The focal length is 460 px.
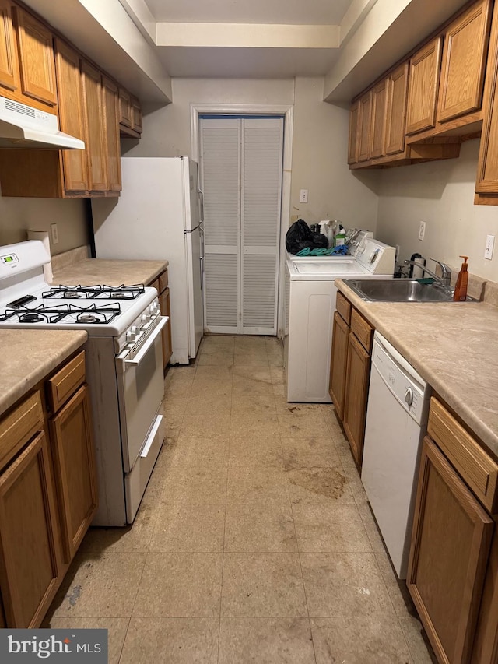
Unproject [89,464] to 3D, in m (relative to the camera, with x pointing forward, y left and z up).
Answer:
(1.82, 0.63, -0.52)

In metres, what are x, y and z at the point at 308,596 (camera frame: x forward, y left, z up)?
(1.68, -0.22, -0.96)

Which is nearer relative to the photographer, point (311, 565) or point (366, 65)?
point (311, 565)

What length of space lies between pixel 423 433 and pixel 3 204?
87.0 inches

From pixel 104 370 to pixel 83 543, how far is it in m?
0.75

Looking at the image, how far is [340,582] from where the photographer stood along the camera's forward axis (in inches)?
68.4

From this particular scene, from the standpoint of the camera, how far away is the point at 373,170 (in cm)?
411

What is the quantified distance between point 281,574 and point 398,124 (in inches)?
92.9

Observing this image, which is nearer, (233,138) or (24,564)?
(24,564)

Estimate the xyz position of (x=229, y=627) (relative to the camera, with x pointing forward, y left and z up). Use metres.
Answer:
(1.55, 0.06, -0.99)

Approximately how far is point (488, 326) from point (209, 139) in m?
3.17

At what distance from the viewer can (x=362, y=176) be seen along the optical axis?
13.5ft

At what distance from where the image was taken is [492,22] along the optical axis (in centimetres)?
164

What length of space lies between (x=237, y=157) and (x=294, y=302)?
6.20ft

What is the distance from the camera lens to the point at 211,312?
4609 millimetres

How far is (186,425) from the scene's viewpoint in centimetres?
288

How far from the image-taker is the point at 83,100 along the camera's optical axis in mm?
2525

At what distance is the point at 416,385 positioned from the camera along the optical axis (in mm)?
1466

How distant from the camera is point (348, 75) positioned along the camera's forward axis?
308cm

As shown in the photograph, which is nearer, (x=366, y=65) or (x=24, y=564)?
(x=24, y=564)

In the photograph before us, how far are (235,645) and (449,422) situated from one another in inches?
39.1

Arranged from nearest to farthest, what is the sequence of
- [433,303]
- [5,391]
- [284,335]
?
[5,391] → [433,303] → [284,335]

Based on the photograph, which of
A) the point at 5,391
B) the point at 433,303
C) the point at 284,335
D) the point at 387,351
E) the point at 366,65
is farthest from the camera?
the point at 284,335
